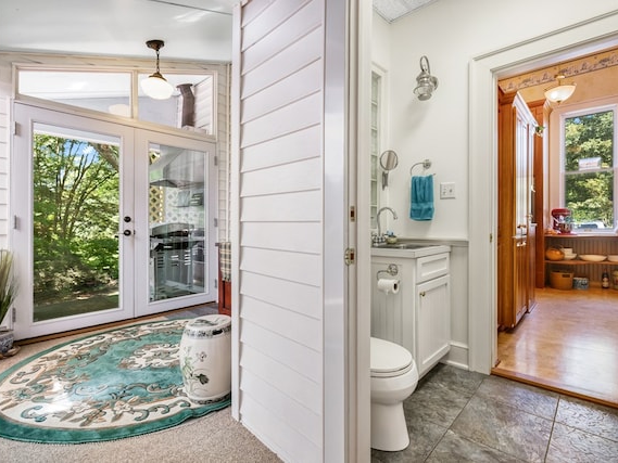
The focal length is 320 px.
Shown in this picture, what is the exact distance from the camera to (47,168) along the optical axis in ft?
9.96

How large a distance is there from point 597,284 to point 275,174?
5989mm

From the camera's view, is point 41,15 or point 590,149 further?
point 590,149

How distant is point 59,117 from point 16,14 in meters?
0.84

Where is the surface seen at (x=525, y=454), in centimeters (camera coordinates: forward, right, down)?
(138, 97, 101)

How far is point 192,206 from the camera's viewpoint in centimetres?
400

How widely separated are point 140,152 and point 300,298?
3.03m

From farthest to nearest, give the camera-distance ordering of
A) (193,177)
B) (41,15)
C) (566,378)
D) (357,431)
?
(193,177) → (41,15) → (566,378) → (357,431)

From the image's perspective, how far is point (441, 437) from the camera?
1.52m

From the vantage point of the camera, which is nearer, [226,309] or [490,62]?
[490,62]

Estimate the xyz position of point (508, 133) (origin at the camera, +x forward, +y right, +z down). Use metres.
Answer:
(2.71, 1.76, -0.86)

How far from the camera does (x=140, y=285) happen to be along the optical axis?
3511mm

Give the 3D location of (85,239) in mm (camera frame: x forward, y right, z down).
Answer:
(3238, -2187, 74)

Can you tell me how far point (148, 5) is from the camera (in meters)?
2.52

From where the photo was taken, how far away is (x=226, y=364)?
1.85 m

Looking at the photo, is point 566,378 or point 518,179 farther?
point 518,179

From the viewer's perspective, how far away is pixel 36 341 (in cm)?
290

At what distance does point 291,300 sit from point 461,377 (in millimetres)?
1513

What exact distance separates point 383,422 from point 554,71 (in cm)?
409

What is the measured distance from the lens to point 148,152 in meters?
3.57

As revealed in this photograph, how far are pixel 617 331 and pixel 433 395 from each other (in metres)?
2.37

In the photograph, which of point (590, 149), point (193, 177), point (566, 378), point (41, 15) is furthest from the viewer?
point (590, 149)

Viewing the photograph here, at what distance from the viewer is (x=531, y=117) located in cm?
337
